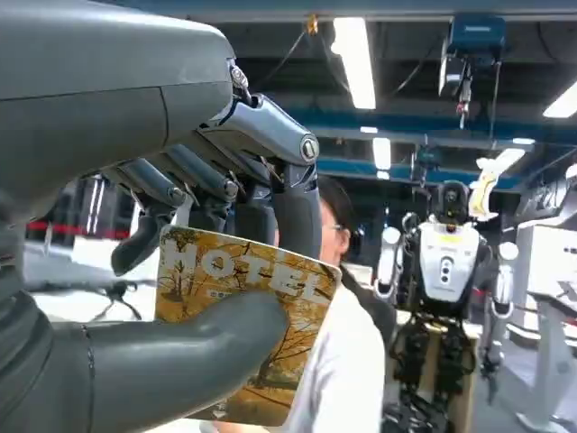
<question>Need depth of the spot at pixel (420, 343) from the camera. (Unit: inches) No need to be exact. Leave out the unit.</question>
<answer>88</answer>
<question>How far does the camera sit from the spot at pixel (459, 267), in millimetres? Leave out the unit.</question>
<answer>2007</answer>
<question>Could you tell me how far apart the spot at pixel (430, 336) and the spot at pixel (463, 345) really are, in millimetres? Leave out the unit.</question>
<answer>174</answer>
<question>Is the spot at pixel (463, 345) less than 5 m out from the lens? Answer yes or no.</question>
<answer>Yes.</answer>
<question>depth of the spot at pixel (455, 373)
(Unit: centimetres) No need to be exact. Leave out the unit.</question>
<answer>217</answer>
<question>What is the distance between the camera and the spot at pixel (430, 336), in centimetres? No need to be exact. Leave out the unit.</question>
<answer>220</answer>
